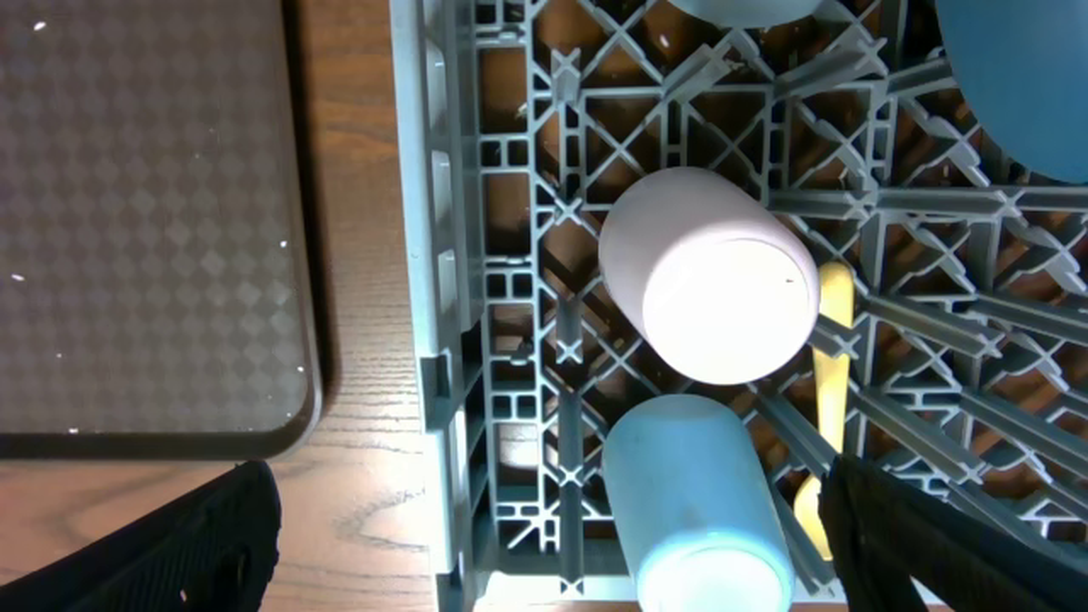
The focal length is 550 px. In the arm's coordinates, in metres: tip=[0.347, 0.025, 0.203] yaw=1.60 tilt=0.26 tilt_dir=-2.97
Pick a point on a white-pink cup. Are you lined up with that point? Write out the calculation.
White-pink cup: at (708, 269)
Where the gripper would land: (554, 308)
Offset right in the picture ≈ 0.049 m
Offset up in the picture ≈ 0.033 m
Picture right, in the arm's axes = (cos(yaw), sin(yaw)) = (cos(1.60), sin(1.60)) = (-0.029, 1.000)
Picture up, in the arm's axes = (-sin(yaw), cos(yaw)) = (-1.000, -0.029)
Move = offset right × picture right + offset up × picture up = 0.049 × (-0.029, 1.000) + 0.033 × (-1.000, -0.029) = (-0.034, 0.048) m
Goal = tip + move = (0.347, 0.025) + (-0.034, 0.048) = (0.313, 0.073) m
Distance to move = √((-0.034)² + 0.048²) = 0.059 m
Lined up (within 0.02 m)? 0.059 ≥ 0.02, so no
